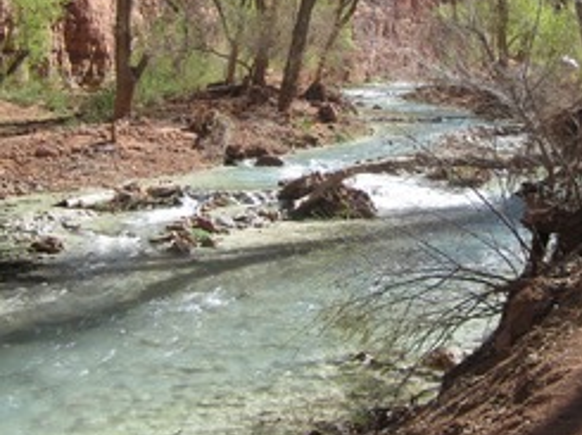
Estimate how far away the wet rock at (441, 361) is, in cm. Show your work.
Edge pixels: (421, 359), (461, 359)
True span ≈ 25.6 cm
Span in pixels = 461 - 421 = 40 px
Focal length ≈ 990 px
Distance from the camera = focal length × true span / span in pixels = 990 × 25.6 / 40 = 633.6 cm
